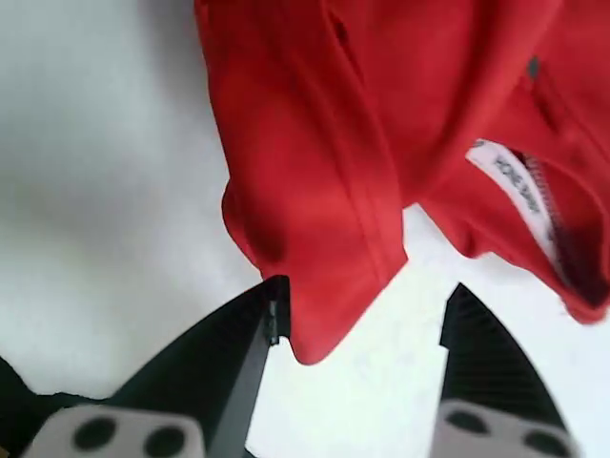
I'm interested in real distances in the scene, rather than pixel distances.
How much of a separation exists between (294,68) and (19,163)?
0.11m

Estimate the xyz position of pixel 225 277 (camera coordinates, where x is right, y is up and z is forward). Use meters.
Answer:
(-0.030, -0.022, 0.176)

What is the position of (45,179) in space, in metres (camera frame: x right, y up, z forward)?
(-0.094, 0.016, 0.160)

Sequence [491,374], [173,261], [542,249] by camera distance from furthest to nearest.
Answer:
1. [173,261]
2. [542,249]
3. [491,374]

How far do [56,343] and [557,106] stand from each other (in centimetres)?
21.4

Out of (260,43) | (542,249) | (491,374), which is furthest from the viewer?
(542,249)

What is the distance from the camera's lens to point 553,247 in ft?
0.48

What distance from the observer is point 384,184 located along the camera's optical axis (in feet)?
0.41

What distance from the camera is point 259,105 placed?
0.404 ft

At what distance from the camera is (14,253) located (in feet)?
0.56

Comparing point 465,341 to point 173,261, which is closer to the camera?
point 465,341

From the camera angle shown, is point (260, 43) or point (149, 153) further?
point (149, 153)

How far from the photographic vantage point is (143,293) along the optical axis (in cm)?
17.9

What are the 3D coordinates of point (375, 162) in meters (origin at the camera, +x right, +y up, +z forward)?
(0.022, 0.017, 0.124)

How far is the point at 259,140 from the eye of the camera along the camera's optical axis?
0.12 meters

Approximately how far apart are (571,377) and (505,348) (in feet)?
0.43

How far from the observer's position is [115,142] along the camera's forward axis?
15.5 cm

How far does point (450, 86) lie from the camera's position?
5.02 inches

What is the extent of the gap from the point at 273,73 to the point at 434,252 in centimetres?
9.3

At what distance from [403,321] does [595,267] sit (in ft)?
0.24

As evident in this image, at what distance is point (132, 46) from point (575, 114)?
0.482 feet

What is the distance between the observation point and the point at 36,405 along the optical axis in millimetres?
197

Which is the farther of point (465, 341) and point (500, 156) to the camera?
point (500, 156)
